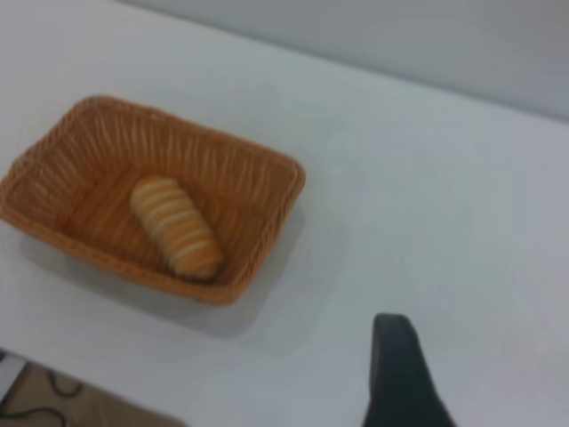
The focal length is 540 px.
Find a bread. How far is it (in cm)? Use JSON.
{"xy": [172, 221], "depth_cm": 59.6}
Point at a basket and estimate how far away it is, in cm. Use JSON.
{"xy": [66, 190], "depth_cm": 64.9}
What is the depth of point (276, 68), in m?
0.83
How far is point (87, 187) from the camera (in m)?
0.67
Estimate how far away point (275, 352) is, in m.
0.57
